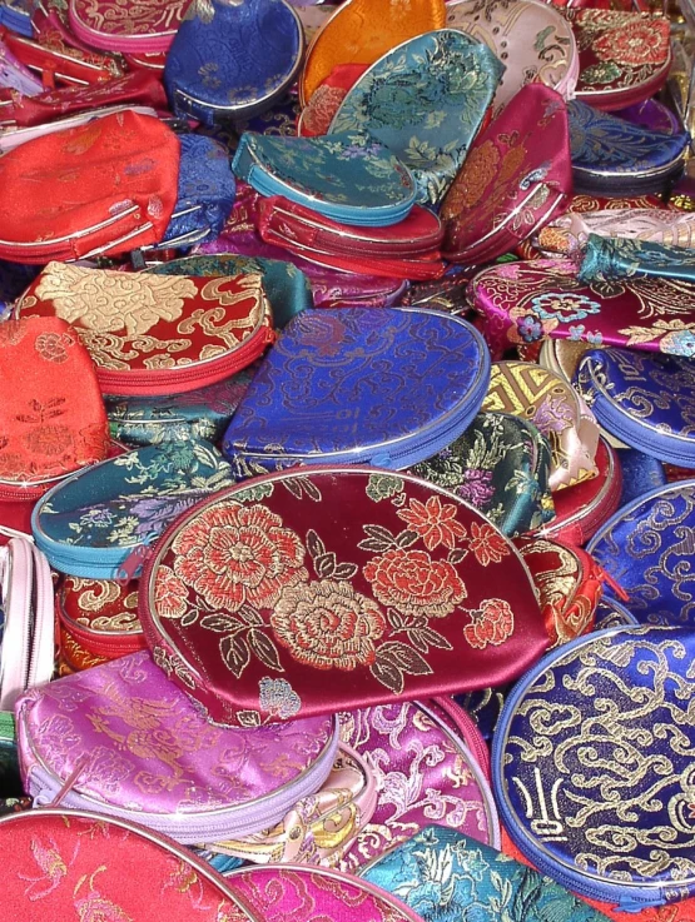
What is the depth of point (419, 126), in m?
0.63
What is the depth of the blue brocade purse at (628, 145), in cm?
61.4
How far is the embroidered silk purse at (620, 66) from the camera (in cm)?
67.8
